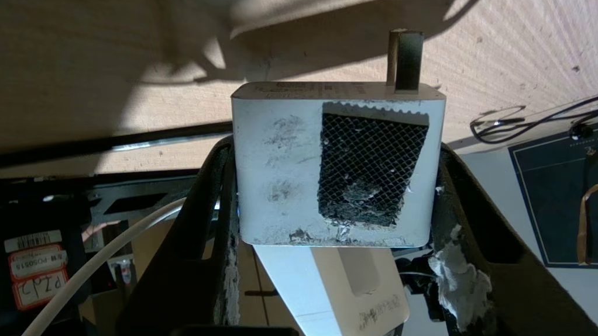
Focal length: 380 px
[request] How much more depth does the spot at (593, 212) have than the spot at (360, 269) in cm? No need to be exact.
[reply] 17 cm, approximately.
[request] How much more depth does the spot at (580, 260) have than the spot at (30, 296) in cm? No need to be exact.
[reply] 42 cm, approximately.
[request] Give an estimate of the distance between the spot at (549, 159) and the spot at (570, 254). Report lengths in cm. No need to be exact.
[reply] About 19 cm apart.
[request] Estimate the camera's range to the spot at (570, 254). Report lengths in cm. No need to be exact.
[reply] The spot at (570, 254) sits about 72 cm away.
